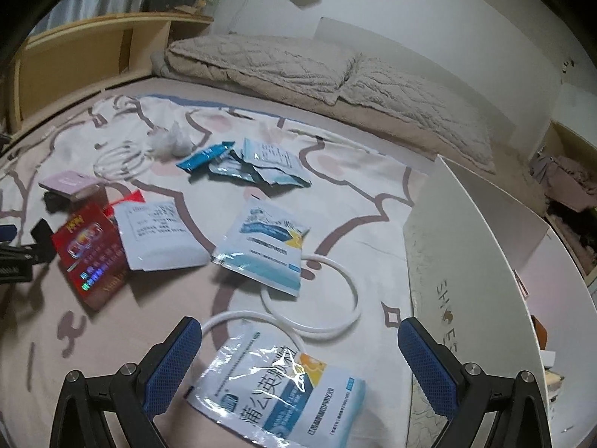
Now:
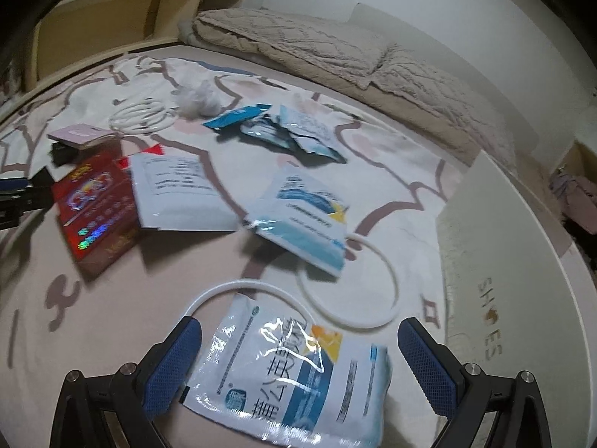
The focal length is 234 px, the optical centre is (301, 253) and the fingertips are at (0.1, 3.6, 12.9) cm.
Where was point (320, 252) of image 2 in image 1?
[277, 277]
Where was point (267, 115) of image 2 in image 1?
[233, 151]
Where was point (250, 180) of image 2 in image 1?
[217, 218]
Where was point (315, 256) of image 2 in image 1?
[273, 280]
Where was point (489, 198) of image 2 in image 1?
[444, 203]
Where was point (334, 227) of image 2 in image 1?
[289, 253]
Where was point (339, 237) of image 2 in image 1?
[294, 261]
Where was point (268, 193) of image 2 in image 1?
[233, 228]
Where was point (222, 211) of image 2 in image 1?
[195, 249]
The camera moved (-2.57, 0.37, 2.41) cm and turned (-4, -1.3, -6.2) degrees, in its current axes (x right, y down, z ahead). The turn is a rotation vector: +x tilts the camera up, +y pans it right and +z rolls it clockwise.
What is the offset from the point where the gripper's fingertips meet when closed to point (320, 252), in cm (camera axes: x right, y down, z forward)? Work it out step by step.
In image 1: (277, 277)
Lens distortion: small
Corrected for the turn = (277, 277) rotated by (4, 1.3, 6.2) degrees = (281, 258)
Parallax in x = 281 − 320 = -39 px
Pixels from centre = 281 − 301 = -20 px
Depth = (focal length × move right − pixels from centre × move ahead) ÷ parallax = (234 × (-2.57) − (-20) × 2.41) ÷ (-39) = (-601.38 − (-48.2)) ÷ (-39) = -553.18 ÷ (-39) = 14.2 cm
Right of the camera = (x − centre x) × depth ÷ focal length = (320 − 301) × 14.2 ÷ 234 = 1.2 cm
Down from the camera = (y − centre y) × depth ÷ focal length = (252 − 253) × 14.2 ÷ 234 = -0.1 cm
Offset = (right, down, depth) − fingertips = (1.2, -0.1, 14.2) − (0.1, 3.6, 12.9) = (1.1, -3.7, 1.3) cm
Between the fingers? no
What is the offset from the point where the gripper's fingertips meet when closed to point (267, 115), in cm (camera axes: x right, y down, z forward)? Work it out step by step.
In image 1: (233, 151)
Lens distortion: too large to triangulate
Depth by eye ≈ 23.0 cm
Right of the camera ≈ -3.8 cm
Down from the camera ≈ -15.6 cm
Offset = (right, down, depth) − fingertips = (-3.8, -15.6, 23.0) − (0.1, 3.6, 12.9) = (-3.9, -19.2, 10.1) cm
Between the fingers? no
